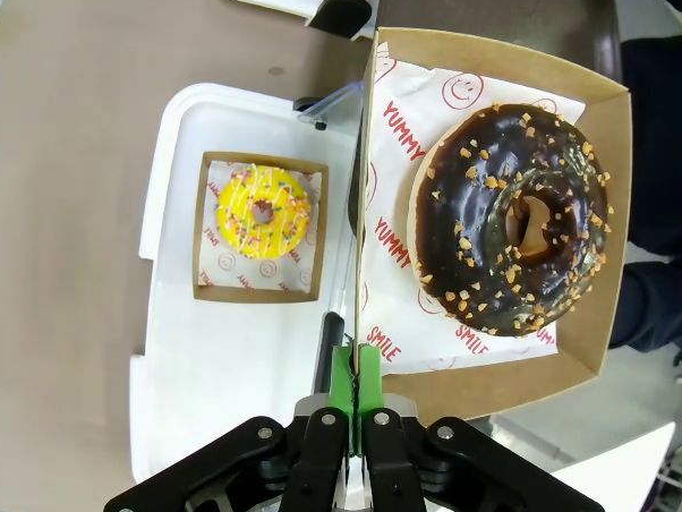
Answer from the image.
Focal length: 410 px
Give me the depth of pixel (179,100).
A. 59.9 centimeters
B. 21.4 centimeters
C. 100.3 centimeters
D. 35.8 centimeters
D.
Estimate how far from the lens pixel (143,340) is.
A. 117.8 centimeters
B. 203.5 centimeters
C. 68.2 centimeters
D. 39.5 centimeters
D.
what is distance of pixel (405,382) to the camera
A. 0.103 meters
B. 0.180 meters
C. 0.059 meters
B.
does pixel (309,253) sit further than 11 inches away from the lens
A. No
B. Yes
B.
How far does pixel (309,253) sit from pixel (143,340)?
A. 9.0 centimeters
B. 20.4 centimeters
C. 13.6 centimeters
B.
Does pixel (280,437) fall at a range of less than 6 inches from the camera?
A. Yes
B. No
A.
